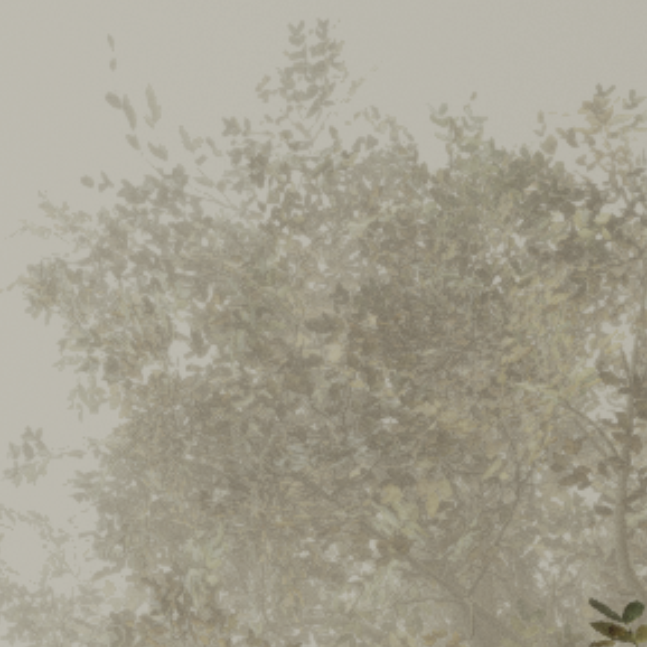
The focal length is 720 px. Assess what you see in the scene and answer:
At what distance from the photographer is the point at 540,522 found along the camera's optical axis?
8.72m

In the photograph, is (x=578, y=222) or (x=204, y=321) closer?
(x=578, y=222)

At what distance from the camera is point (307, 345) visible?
826 centimetres

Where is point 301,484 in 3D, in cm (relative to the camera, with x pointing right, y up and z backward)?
(-24, -158, -687)

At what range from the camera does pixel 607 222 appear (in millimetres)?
6249

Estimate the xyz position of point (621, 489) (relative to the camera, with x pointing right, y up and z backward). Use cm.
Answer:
(266, -154, -680)

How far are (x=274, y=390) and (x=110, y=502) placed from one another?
308cm

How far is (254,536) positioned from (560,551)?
3.75m

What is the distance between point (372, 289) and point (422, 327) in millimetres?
590

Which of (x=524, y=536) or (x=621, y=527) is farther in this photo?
(x=524, y=536)

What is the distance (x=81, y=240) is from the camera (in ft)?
24.2

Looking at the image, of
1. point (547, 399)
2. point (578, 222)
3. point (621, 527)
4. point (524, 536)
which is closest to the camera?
point (547, 399)

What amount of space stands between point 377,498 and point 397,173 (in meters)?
3.80

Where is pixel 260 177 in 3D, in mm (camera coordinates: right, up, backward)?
(-567, 1213, -6275)

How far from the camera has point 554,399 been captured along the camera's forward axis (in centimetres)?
555

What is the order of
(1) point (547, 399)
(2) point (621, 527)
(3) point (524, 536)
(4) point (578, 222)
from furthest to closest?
1. (3) point (524, 536)
2. (2) point (621, 527)
3. (4) point (578, 222)
4. (1) point (547, 399)

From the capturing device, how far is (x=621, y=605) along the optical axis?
27.3 feet

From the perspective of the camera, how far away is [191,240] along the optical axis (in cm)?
818

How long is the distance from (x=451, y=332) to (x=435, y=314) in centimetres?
30

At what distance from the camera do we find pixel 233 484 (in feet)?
18.7

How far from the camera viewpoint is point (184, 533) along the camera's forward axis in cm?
737

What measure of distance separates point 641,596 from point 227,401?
13.5 ft
